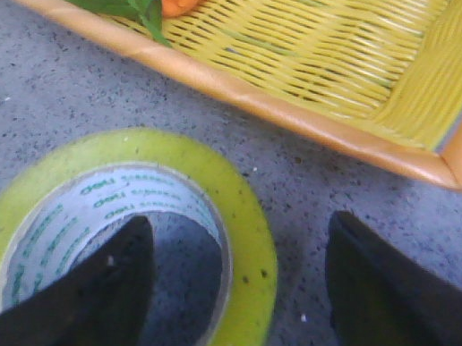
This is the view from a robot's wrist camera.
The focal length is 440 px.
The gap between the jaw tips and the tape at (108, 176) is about 8.2 centimetres.
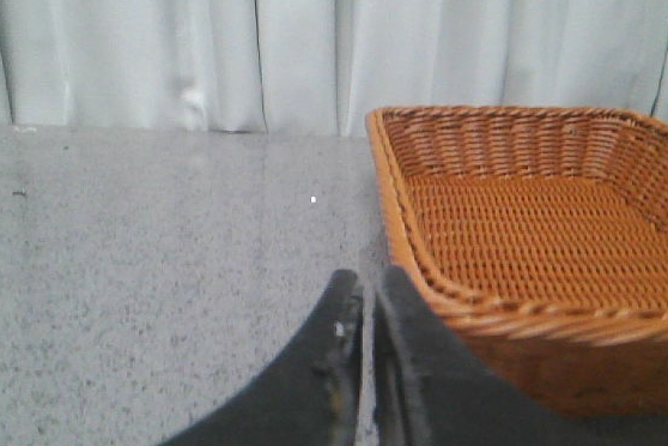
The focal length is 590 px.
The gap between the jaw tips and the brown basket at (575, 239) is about 31.5 centimetres.
